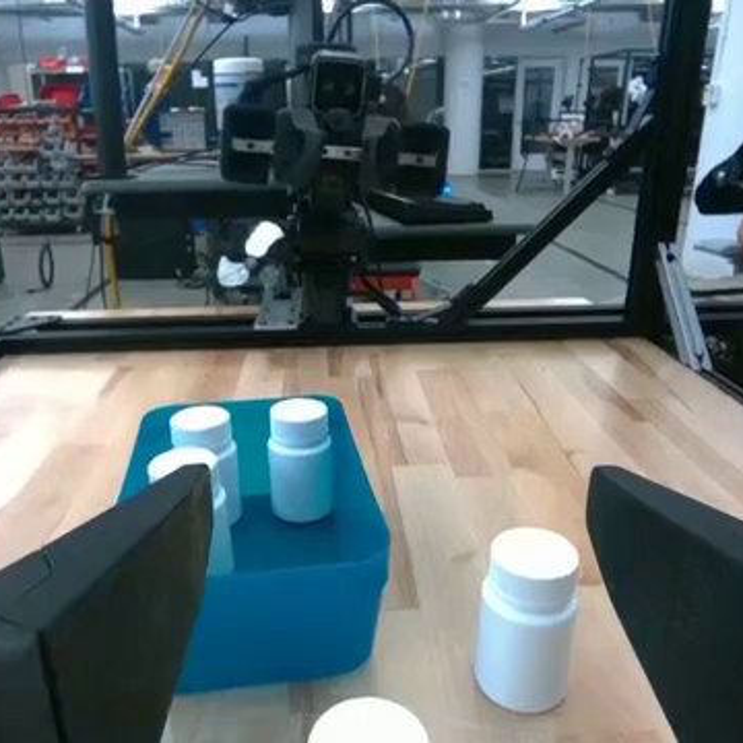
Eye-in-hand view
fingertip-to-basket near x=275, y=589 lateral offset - Left by 3.9cm.
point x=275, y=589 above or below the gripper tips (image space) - Below.
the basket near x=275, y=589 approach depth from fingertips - 14.2cm.
